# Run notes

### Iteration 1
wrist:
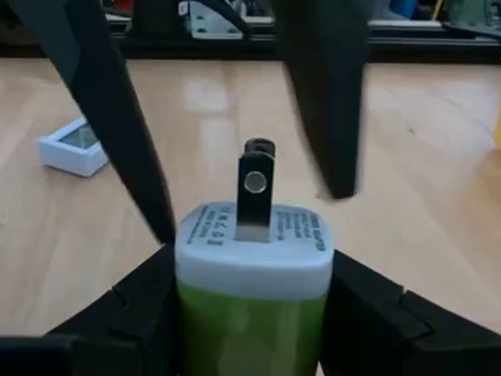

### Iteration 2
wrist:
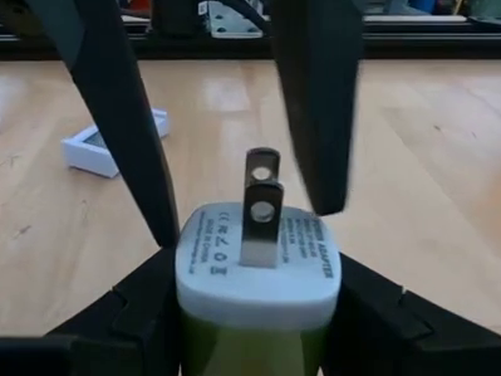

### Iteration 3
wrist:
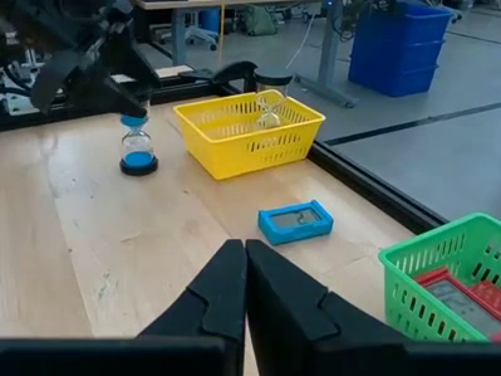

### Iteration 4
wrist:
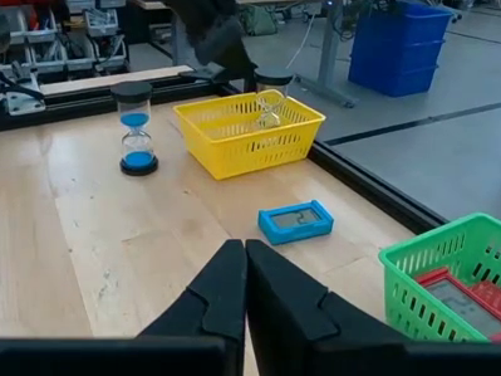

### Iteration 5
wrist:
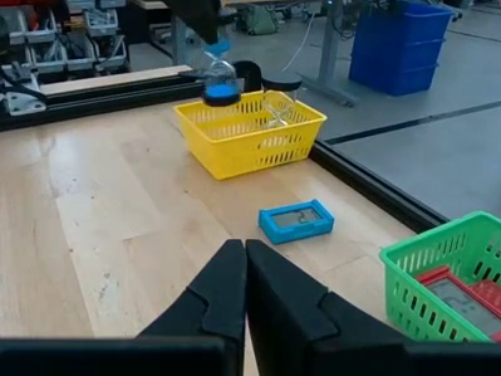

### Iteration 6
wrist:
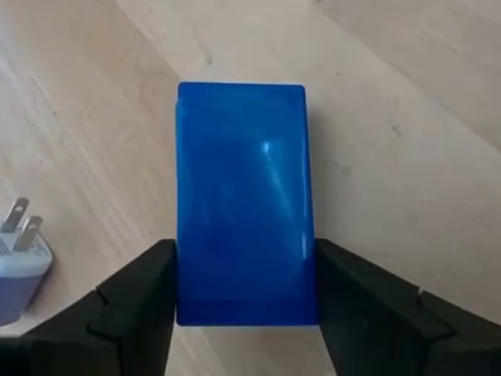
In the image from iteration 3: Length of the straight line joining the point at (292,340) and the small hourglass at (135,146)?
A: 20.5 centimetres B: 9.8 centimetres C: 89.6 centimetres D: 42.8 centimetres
D
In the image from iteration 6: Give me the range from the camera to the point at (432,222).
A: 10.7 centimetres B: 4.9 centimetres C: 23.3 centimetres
A
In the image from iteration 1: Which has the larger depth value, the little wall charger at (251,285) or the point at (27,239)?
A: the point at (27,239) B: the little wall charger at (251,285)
A
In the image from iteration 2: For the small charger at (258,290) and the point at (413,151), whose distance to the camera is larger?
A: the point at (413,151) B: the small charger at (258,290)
A
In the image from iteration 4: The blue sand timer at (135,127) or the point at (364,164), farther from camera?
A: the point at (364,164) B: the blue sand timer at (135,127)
A
